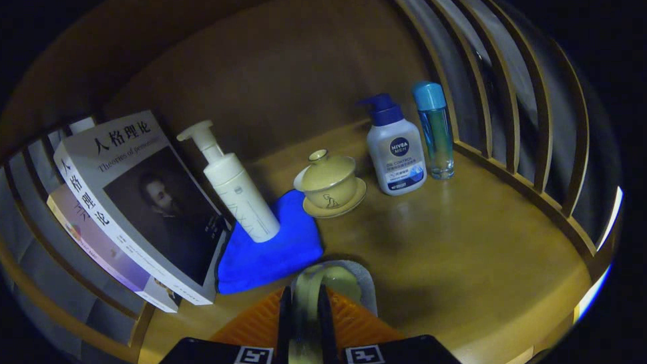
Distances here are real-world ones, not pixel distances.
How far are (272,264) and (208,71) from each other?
305mm

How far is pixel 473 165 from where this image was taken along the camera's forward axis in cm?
25.6

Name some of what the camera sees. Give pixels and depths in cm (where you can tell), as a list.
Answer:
- blue pump [396,147]: 22.7 cm
- wooden countertop [462,254]: 15.7 cm
- blue cloth [274,248]: 22.2 cm
- clear blue-capped bottle [434,131]
- slatted rail [501,87]
- saucer [336,212]: 25.6 cm

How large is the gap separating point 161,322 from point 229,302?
0.432 ft

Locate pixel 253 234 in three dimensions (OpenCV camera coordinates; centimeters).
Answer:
(-8.4, 7.1, 24.5)

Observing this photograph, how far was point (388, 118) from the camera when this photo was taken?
0.21 metres

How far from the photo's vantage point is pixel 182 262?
18.5cm

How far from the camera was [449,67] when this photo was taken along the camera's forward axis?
8.43 inches

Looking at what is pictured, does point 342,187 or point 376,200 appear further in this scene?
point 376,200

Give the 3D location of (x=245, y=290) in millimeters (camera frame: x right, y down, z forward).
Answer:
(-85, 136, 202)

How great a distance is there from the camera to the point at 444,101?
20.1 centimetres

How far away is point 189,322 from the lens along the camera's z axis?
0.17 metres

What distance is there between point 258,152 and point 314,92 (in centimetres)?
12.7

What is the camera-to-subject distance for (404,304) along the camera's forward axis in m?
0.14

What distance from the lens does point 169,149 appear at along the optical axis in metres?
0.25

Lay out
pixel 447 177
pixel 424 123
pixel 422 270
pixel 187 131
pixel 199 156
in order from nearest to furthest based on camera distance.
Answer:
1. pixel 422 270
2. pixel 187 131
3. pixel 424 123
4. pixel 447 177
5. pixel 199 156

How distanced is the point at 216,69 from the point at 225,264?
0.30 meters

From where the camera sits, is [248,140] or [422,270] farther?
[248,140]
